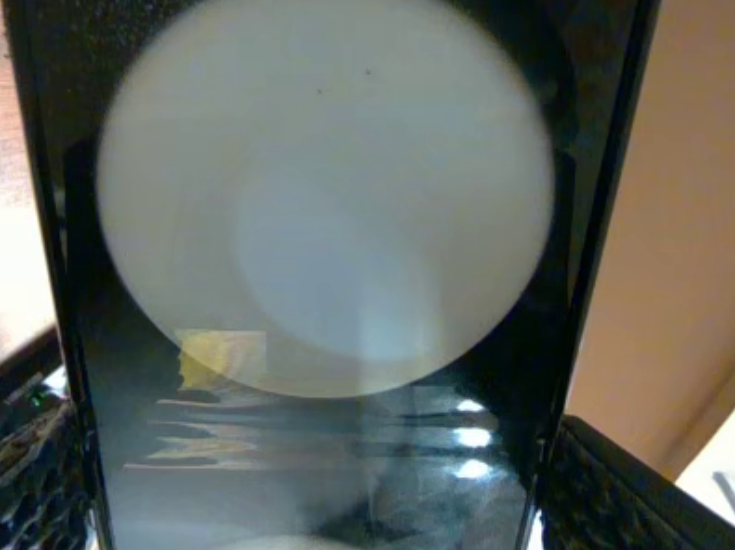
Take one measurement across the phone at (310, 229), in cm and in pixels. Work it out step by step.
Real span ≈ 7.5 cm
Edge pixels: (43, 229), (605, 229)
Apparent span = 605 − 43 = 562 px
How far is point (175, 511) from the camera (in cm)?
10.0
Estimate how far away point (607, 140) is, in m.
0.07
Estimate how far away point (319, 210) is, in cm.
7.8
